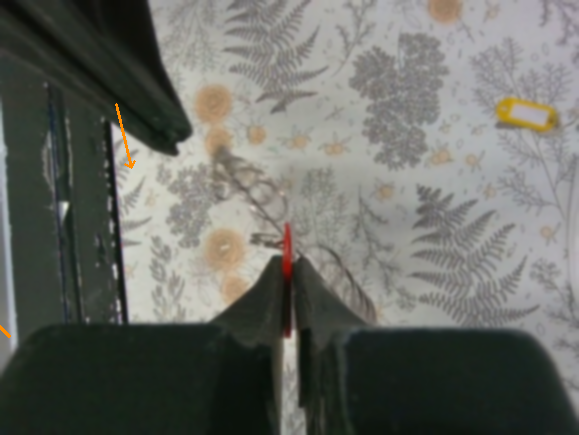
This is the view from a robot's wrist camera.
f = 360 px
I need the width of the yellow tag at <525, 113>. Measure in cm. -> About 2.3 cm across.
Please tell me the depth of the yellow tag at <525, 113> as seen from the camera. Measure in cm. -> Roughly 30.8 cm.
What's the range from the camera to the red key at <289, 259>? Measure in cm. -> It's 12.8 cm away.
